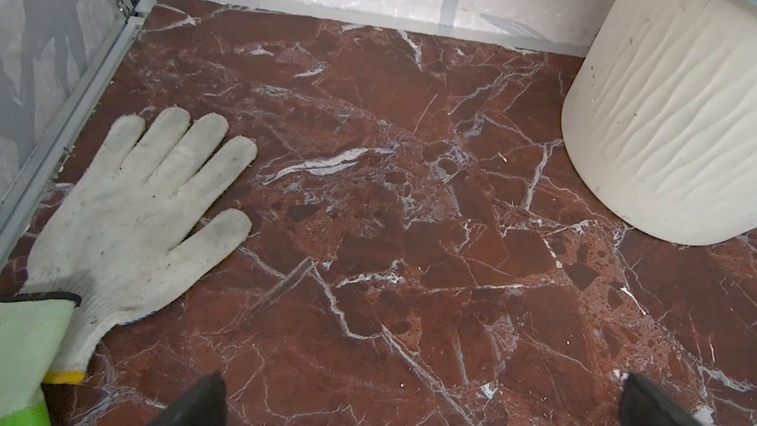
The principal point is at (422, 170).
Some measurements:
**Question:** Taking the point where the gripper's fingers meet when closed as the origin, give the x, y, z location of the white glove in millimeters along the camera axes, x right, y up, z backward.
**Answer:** (-237, -4, -210)

